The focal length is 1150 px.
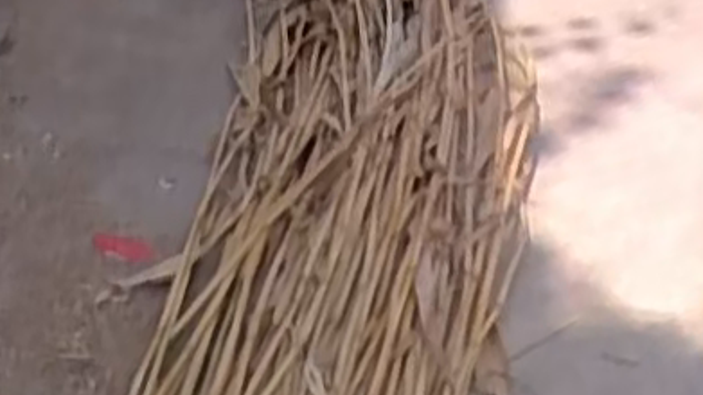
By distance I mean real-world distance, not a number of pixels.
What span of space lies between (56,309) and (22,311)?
0.141 feet

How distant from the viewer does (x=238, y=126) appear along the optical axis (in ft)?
5.938

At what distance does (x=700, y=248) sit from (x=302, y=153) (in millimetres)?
518

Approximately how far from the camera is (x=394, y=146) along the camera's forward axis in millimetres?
1503

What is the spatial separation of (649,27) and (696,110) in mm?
371

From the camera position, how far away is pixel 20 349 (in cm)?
130.4

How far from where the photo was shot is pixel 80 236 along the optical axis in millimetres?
1560

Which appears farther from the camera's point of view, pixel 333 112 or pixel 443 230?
pixel 333 112

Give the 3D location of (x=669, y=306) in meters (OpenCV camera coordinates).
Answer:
(0.373, 0.130, 1.437)

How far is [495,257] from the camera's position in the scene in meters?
1.409

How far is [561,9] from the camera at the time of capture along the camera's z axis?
2163mm

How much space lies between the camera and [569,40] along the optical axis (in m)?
2.074

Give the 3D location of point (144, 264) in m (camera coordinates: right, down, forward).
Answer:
(-0.277, 0.090, 1.517)

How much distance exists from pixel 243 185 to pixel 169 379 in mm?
445

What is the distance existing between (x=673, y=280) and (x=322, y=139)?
1.533ft

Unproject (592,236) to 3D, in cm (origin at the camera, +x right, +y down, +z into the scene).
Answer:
(31.1, 5.2, 157.3)

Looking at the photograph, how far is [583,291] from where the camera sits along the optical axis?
145.8cm

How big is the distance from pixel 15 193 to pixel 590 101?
35.86 inches

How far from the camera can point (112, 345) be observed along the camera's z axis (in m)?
1.366
